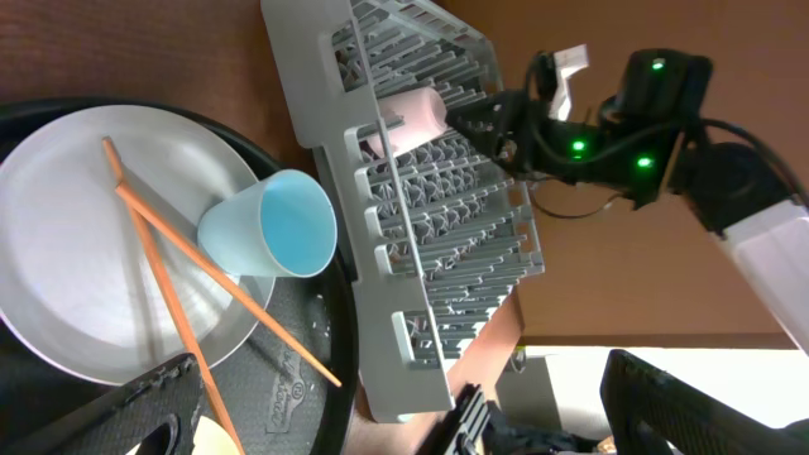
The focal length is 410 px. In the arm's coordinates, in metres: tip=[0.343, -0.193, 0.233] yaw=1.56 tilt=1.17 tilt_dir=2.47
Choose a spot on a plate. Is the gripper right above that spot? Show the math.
Plate: at (82, 307)
Where the gripper would land: (37, 373)
Offset right in the image ≈ 0.011 m
Offset up in the image ≈ 0.037 m
Image right, in the arm's axes = (cos(yaw), sin(yaw)) = (cos(1.56), sin(1.56)) = (0.011, 1.000)
Image up, in the arm's axes = (-sin(yaw), cos(yaw)) = (-1.000, 0.011)
Move = offset right · image right + offset up · image up = 0.011 · (0.011, 1.000) + 0.037 · (-1.000, 0.011) = (-0.037, 0.011) m
Goal = tip + move = (0.343, -0.193) + (-0.037, 0.011) = (0.306, -0.182) m
Distance to move = √((-0.037)² + 0.011²) = 0.039 m
Lined up (within 0.02 m)? 0.039 ≥ 0.02, so no
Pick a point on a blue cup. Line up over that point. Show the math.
Blue cup: at (279, 226)
Where the gripper would land: (37, 373)
Offset right in the image ≈ 0.115 m
Offset up in the image ≈ 0.114 m
Image right, in the arm's axes = (cos(yaw), sin(yaw)) = (cos(1.56), sin(1.56)) = (0.011, 1.000)
Image up, in the arm's axes = (-sin(yaw), cos(yaw)) = (-1.000, 0.011)
Move = offset right · image right + offset up · image up = 0.115 · (0.011, 1.000) + 0.114 · (-1.000, 0.011) = (-0.113, 0.116) m
Goal = tip + move = (0.343, -0.193) + (-0.113, 0.116) = (0.230, -0.077) m
Distance to move = √((-0.113)² + 0.116²) = 0.162 m
Lined up to begin with (within 0.02 m)? 0.162 ≥ 0.02, so no
